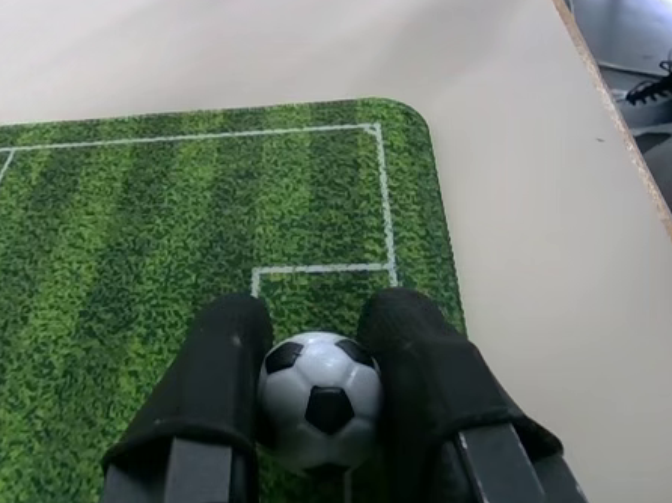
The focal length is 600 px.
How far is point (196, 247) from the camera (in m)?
0.14
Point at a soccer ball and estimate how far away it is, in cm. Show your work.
Position in the image: (318, 398)
Opposite edges: (319, 333), (319, 476)
Size in the image = 476 - 333 = 143 px
Real size ≈ 2.0 cm
Depth = focal length × real size / size in the image = 600 × 2.0 / 143 = 8.4 cm
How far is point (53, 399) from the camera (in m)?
0.11
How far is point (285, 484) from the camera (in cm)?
9.5
